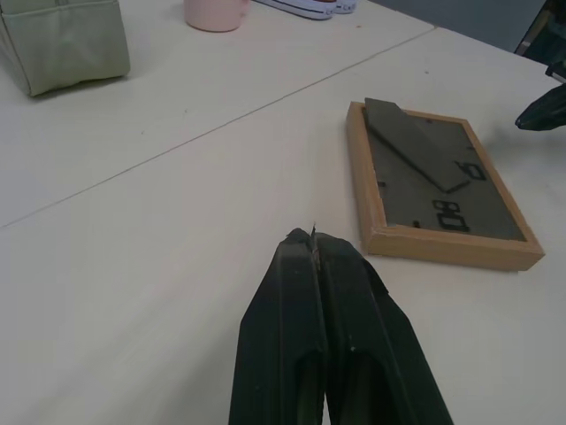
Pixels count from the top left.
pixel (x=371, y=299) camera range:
2.6 in
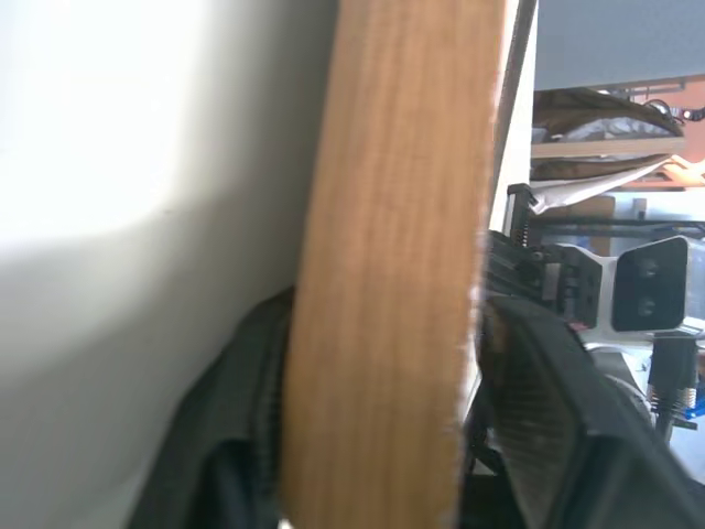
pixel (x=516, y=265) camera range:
8.8 in
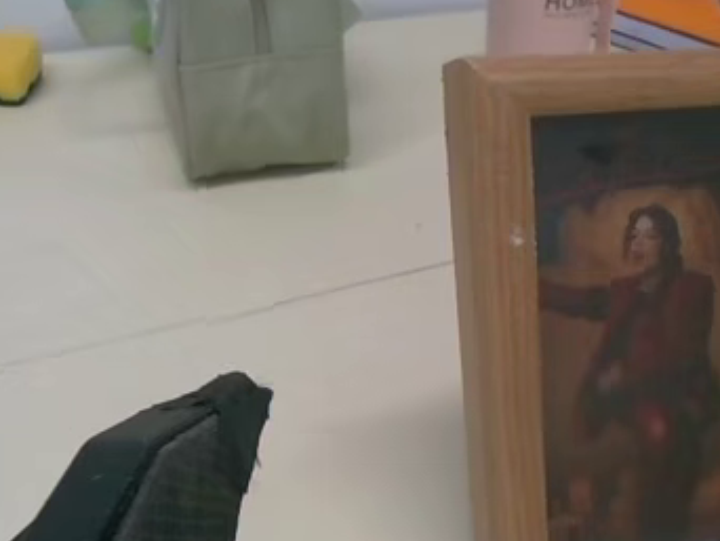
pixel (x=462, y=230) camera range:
8.2 in
